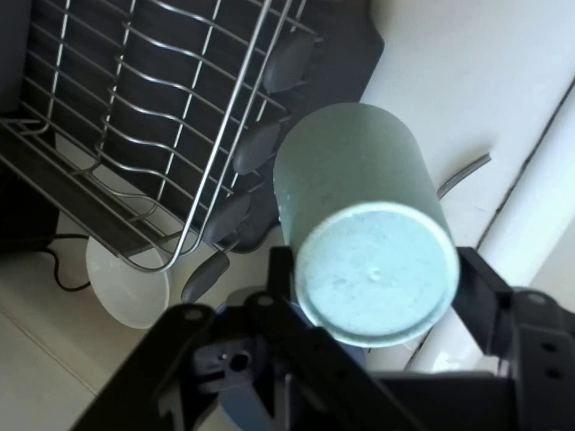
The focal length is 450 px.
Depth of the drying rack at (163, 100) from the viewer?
0.447 meters
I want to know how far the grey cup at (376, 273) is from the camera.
0.153 meters
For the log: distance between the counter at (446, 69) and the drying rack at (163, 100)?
0.264 meters
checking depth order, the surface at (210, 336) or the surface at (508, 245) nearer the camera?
the surface at (210, 336)
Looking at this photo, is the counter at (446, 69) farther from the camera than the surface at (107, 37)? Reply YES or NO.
NO
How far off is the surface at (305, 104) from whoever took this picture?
0.369 meters
